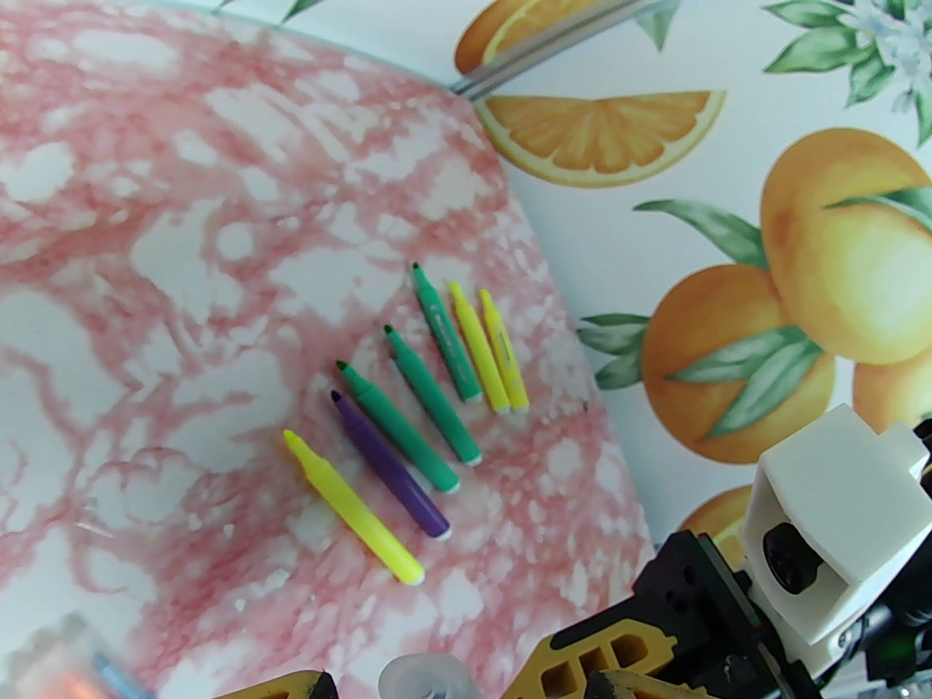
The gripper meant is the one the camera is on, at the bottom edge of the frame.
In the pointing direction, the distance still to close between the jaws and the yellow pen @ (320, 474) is 193 millimetres.
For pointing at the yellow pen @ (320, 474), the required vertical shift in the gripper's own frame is down.
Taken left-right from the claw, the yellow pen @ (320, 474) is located 61 millimetres left.
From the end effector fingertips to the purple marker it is 253 millimetres.
